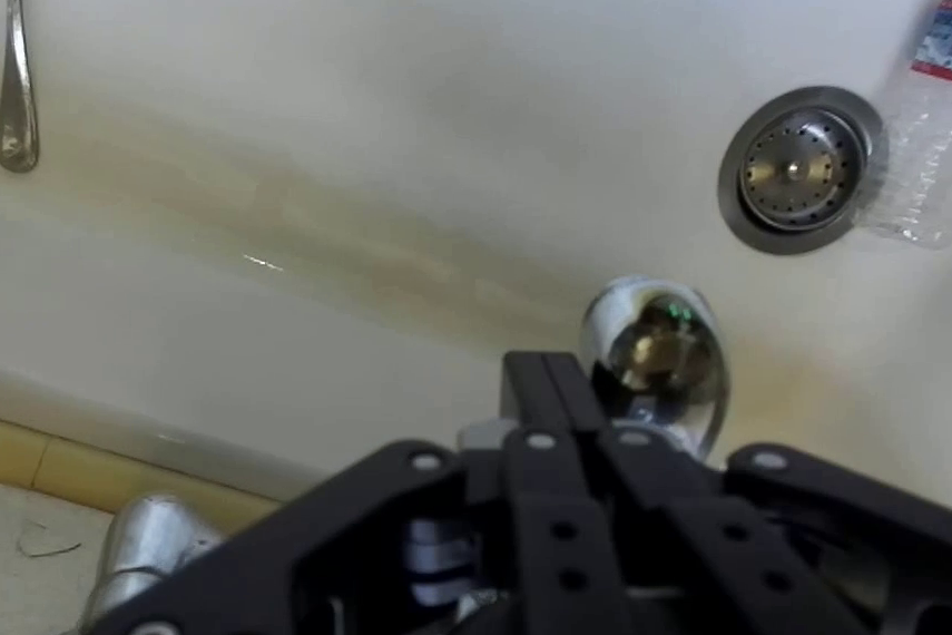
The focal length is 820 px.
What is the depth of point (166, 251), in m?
0.524
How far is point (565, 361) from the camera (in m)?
0.161
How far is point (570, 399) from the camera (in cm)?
14.4
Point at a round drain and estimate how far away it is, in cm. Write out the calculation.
Location: (798, 153)
Edges: (768, 251), (820, 86)
Span in pixels = √((820 − 768)² + (251 − 86)²) = 173 px
Real span ≈ 10.8 cm
Distance from the camera = focal length × real span ÷ span in pixels = 820 × 10.8 ÷ 173 = 51.2 cm
